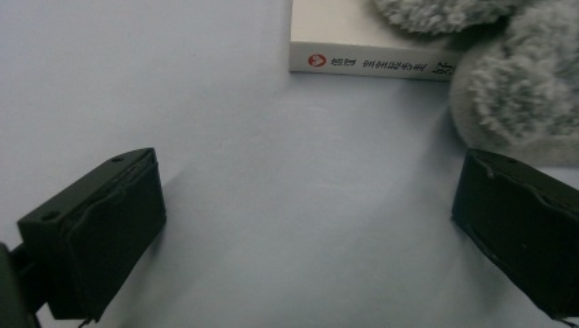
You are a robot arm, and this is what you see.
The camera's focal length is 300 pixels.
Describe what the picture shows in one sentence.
Two black gripper fingers reach over a pale, plain surface, with a fluffy grey object and a white book or box with printed text on its side near the top right.
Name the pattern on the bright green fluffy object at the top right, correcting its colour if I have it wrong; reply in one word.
Grey
Could you figure out which of the spot at (x=109, y=197) and the white book at pixel (x=369, y=58) is farther away?
white book at pixel (x=369, y=58)
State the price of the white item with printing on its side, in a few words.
Can't tell from the photo.
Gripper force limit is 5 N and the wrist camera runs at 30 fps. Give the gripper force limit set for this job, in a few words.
5 N
